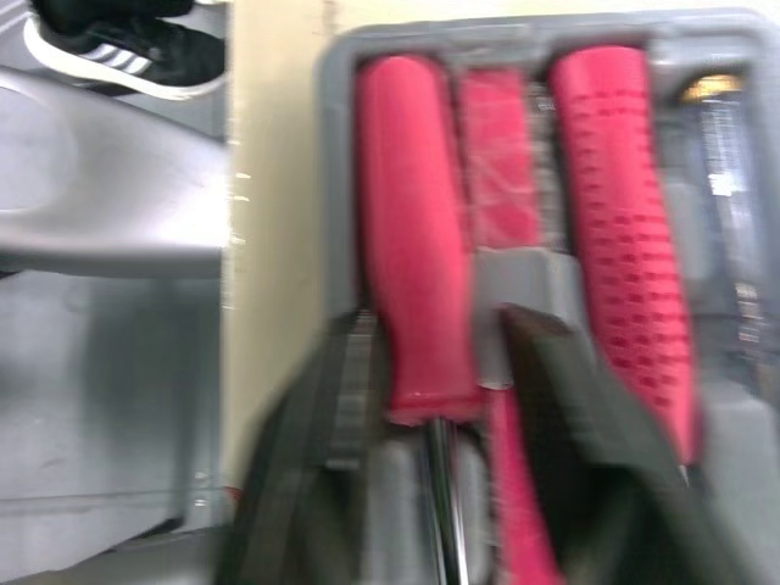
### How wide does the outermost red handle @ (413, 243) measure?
2.4 centimeters.

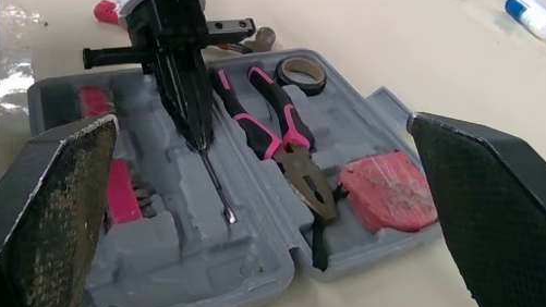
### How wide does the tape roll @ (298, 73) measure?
4.1 centimeters.

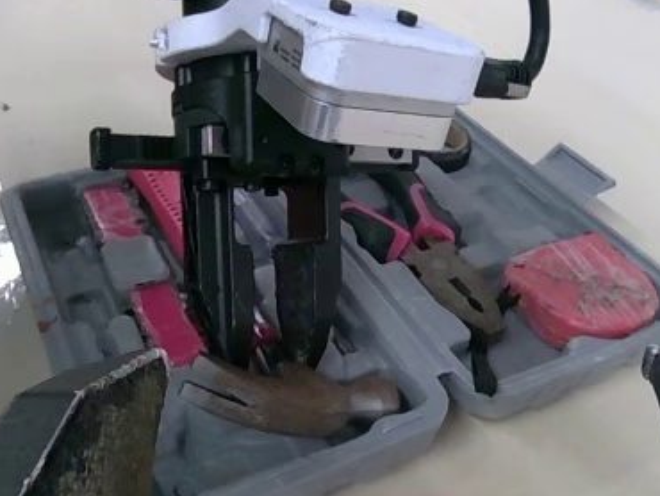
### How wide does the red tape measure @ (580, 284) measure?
5.9 centimeters.

